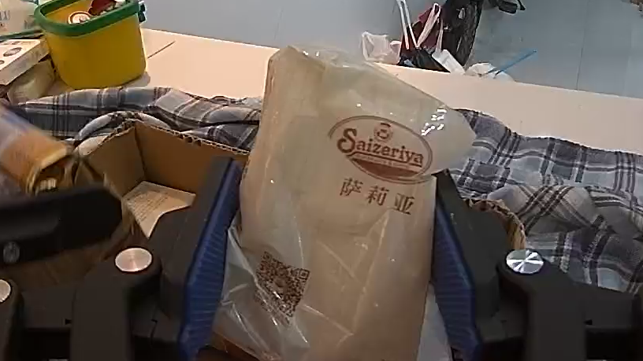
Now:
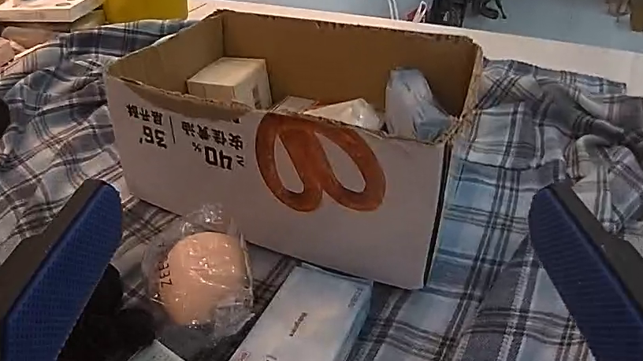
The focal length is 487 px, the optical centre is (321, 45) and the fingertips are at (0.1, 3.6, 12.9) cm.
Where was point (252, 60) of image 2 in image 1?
[180, 193]
